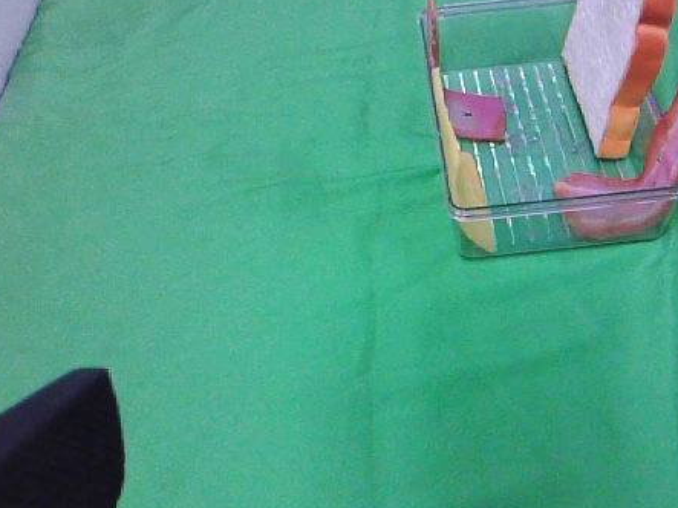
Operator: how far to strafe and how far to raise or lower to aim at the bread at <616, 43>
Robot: Go 12.0 cm to the right and 1.0 cm up.
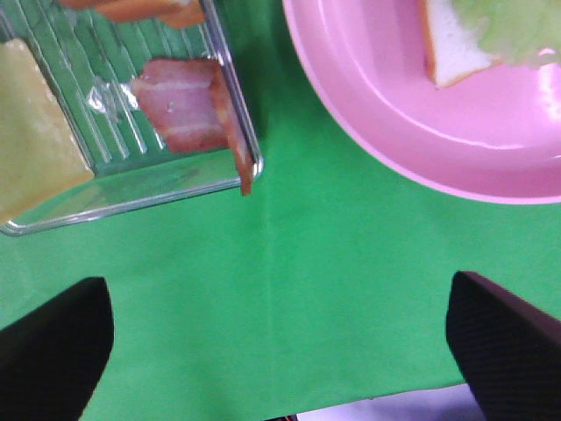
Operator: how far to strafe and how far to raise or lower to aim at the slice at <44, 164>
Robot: Go 12.1 cm to the left and 0.5 cm up.
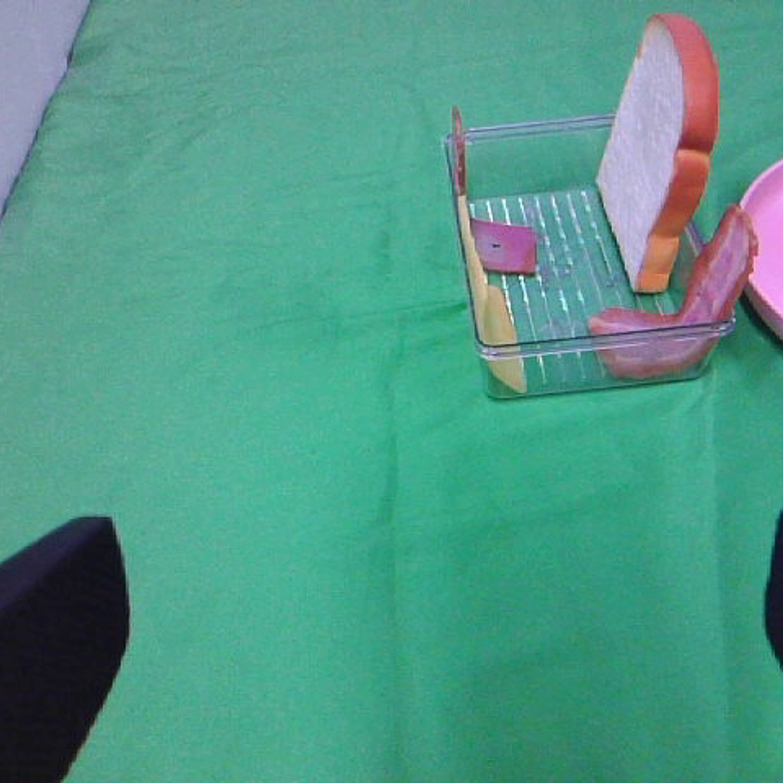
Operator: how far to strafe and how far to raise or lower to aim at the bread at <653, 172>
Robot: Go 12.0 cm to the right and 0.9 cm up.
